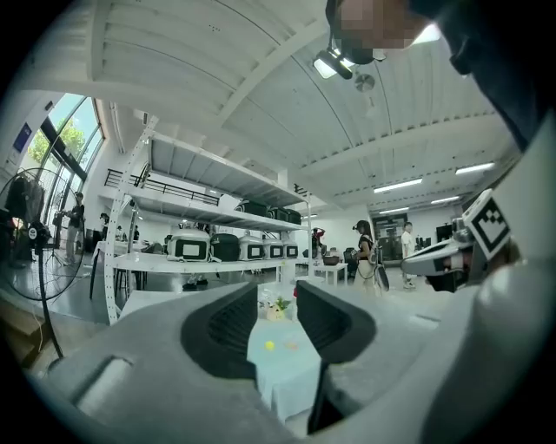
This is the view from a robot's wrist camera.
The point at <335, 105> vs the point at <349, 199>: is the first one nearer the camera? Format: JSON Answer: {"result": true}
Please tell me the depth of the point at <209, 185> as seen from the camera. (in m) Format: JSON Answer: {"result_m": 1.43}
The point at <313, 146> — depth, in m? Format: JSON Answer: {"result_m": 2.15}
camera to the point at <258, 241> distance pls
(in m) Format: JSON Answer: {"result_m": 1.38}
Identify the one closer to the camera: the point at <330, 103> or the point at <253, 116>. Format: JSON Answer: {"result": "point at <330, 103>"}
